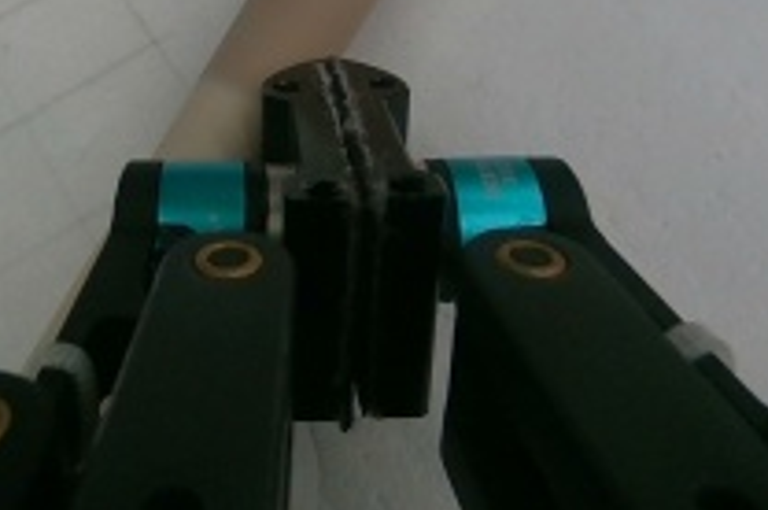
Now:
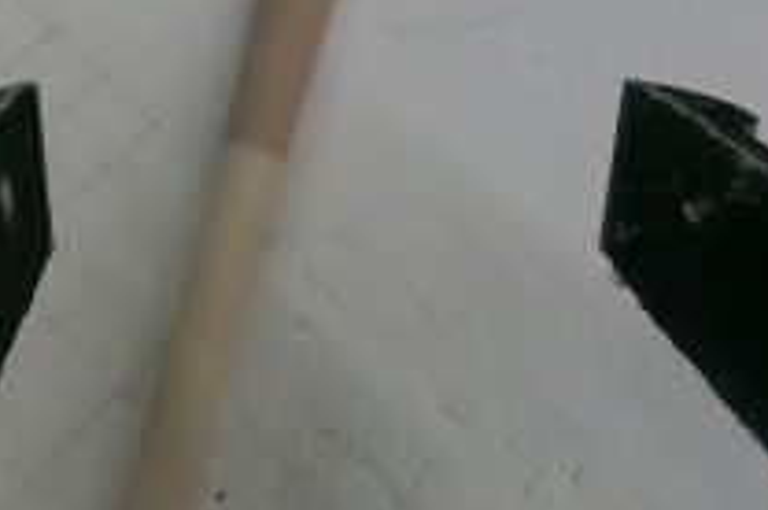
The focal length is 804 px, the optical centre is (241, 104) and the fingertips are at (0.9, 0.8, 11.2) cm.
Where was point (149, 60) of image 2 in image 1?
out of view
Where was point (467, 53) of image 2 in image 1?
[666, 6]
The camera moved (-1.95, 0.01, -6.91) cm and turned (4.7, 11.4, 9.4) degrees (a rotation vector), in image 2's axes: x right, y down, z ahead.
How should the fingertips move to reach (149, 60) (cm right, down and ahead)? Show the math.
Same point in image 1: out of view, so can't triangulate
Depth ≈ 20.2 cm
Right of the camera = (x − centre x) × depth ÷ focal length = (149 − 241) × 20.2 ÷ 804 = -2.3 cm
Down from the camera = (y − centre y) × depth ÷ focal length = (60 − 104) × 20.2 ÷ 804 = -1.1 cm
From the fingertips = (right, down, depth) − fingertips = (-2.3, -1.1, 20.2) − (0.9, 0.8, 11.2) = (-3.2, -1.9, 9.0) cm
If I closed now, would that point be between the fingertips? no
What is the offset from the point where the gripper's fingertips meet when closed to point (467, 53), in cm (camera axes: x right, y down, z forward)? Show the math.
Same point in image 1: (666, 6)
Lens distortion: small
Without the rotation = (666, 6) rotated by (-4.7, -11.4, -9.4) degrees = (462, 27)
Disparity in y = 27 − 53 = -26 px
Pixels from centre = 27 − 104 = -77 px
Depth = (focal length × move down − pixels from centre × move ahead) ÷ disparity = (804 × 0.01 − (-77) × (-6.91)) ÷ (-26) = (8.04 − 532.07) ÷ (-26) = -524.03 ÷ (-26) = 20.2 cm
Right of the camera = (x − centre x) × depth ÷ focal length = (467 − 241) × 20.2 ÷ 804 = 5.7 cm
Down from the camera = (y − centre y) × depth ÷ focal length = (53 − 104) × 20.2 ÷ 804 = -1.3 cm
From the fingertips = (right, down, depth) − fingertips = (5.7, -1.3, 20.2) − (0.9, 0.8, 11.2) = (4.8, -2.1, 9.0) cm
If I closed now, would that point be between the fingertips? no
